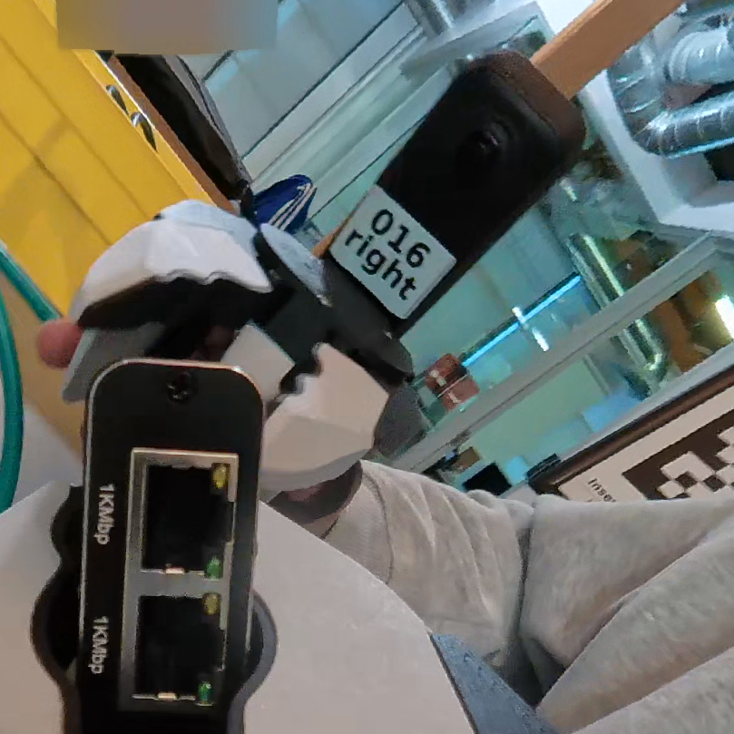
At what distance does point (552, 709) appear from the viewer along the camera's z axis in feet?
1.237

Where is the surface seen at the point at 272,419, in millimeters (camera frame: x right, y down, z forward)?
(-22, 12, 169)

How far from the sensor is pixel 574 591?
42.9 centimetres

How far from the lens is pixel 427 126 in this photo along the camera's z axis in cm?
26.9

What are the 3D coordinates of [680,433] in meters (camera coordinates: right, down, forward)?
(0.359, 0.096, 1.017)

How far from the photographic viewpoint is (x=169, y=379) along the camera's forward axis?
0.090 meters

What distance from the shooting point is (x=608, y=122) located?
452.1 cm

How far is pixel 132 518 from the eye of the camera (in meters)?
0.086

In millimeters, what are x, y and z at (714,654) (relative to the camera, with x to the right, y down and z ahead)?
(157, 138, 373)

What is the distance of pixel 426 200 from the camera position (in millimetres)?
276

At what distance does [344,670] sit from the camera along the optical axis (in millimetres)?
83

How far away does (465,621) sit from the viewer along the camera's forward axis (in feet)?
1.370
